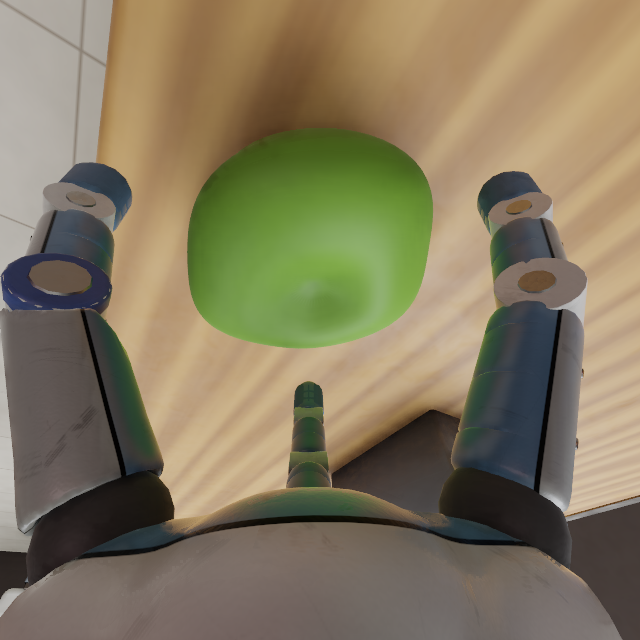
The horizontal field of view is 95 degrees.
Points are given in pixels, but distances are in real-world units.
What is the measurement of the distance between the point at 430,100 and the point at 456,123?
1.9cm

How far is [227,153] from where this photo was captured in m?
0.16

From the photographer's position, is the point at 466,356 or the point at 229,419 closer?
the point at 466,356

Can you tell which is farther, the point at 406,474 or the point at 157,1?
the point at 406,474

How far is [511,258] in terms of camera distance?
3.04 inches

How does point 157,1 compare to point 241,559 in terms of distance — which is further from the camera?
point 157,1

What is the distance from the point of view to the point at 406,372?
29.8 cm

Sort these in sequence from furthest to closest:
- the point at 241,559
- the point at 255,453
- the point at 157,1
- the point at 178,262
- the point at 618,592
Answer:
the point at 618,592, the point at 255,453, the point at 178,262, the point at 157,1, the point at 241,559

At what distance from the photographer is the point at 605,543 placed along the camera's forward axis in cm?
182.9

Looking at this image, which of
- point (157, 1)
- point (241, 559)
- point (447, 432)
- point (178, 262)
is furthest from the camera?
point (447, 432)

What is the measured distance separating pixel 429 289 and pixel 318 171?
16.0 cm

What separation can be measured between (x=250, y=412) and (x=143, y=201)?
242 millimetres

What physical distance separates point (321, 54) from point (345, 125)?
0.03 meters

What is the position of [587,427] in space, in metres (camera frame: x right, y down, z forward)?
(0.357, 0.143, 0.390)

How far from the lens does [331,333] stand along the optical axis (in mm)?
154

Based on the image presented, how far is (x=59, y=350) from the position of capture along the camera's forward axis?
0.175ft

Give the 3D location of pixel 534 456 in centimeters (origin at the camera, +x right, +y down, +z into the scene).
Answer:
(3.5, 2.2, 4.8)

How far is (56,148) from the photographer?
0.86 m

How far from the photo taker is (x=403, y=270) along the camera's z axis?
0.429 feet

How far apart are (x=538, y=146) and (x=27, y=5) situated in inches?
44.52

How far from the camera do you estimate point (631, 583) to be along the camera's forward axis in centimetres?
168.5

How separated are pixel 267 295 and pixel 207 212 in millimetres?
41

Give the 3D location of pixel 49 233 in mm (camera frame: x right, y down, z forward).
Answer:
(-65, -21, 71)
